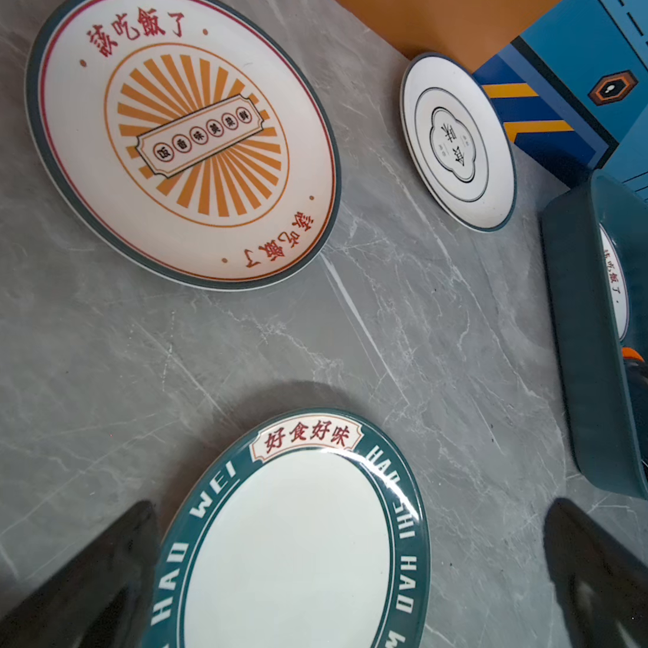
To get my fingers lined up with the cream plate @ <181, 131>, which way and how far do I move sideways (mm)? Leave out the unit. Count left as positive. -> 105
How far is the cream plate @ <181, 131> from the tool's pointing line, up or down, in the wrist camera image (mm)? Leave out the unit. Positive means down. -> -64
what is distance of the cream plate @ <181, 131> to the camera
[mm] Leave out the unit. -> 240
